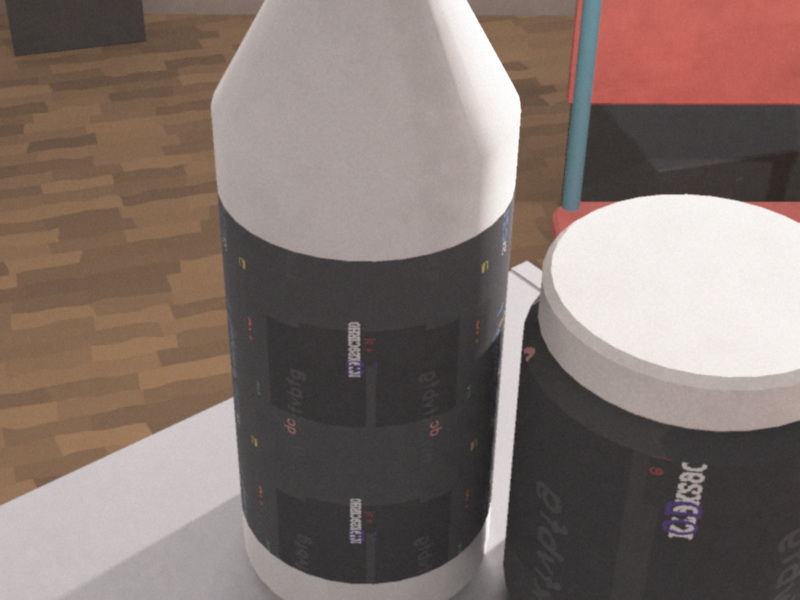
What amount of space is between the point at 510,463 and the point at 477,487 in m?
0.058

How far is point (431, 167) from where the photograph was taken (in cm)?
27.8

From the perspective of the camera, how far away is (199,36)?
11.934 ft

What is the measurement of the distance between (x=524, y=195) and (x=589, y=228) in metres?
2.727

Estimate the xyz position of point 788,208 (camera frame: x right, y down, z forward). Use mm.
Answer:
(611, -144, 2154)

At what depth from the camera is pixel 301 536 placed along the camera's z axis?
1.125 ft

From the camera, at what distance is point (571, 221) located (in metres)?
2.116

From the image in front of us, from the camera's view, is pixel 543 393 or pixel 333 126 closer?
pixel 333 126

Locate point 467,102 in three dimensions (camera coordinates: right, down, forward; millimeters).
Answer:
(14, -41, 282)

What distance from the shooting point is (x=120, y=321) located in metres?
2.647

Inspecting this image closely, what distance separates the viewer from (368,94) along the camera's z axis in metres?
0.274

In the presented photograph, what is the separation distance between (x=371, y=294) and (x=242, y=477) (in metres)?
0.087

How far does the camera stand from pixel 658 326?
292 mm

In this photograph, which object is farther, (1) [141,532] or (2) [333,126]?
(1) [141,532]

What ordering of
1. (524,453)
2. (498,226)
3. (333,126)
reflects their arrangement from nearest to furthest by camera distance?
1. (333,126)
2. (498,226)
3. (524,453)

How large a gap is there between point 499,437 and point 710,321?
5.18 inches

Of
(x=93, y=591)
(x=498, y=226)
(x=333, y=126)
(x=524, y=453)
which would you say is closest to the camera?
(x=333, y=126)

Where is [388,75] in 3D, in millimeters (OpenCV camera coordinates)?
(-2, -45, 274)

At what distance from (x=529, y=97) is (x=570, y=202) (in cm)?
131.3

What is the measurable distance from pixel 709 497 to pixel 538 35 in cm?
347.4

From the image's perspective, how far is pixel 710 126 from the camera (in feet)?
8.524

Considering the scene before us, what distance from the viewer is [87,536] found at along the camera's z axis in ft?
1.246

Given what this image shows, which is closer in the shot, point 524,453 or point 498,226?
point 498,226
